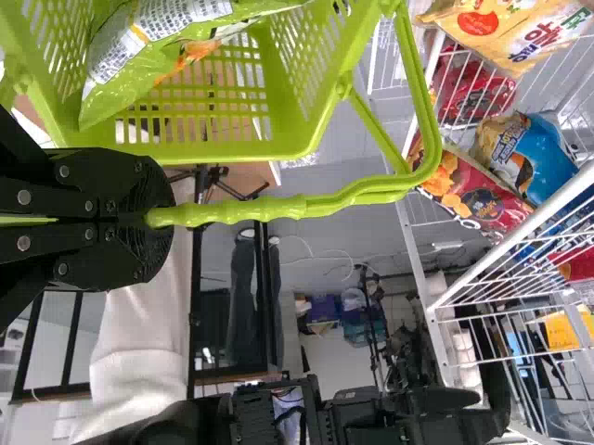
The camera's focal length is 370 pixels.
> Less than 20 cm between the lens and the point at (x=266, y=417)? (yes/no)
no
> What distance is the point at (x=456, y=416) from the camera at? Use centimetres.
Roughly 30.7 cm from the viewpoint.
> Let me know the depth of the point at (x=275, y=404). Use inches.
Close to 14.7 in.
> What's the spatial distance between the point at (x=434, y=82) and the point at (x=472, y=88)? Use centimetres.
That's roughly 6.5 cm.
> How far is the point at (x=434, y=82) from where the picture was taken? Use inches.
About 23.8 in from the camera.
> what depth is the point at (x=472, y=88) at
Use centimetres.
Estimated at 60.5 cm.
